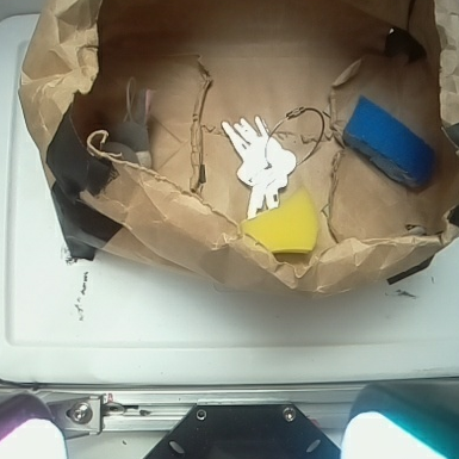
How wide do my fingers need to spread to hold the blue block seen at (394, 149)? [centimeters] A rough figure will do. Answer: approximately 3 cm
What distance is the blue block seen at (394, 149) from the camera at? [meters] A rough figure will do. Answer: approximately 0.27 m
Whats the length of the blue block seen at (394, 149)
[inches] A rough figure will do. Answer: approximately 3 in
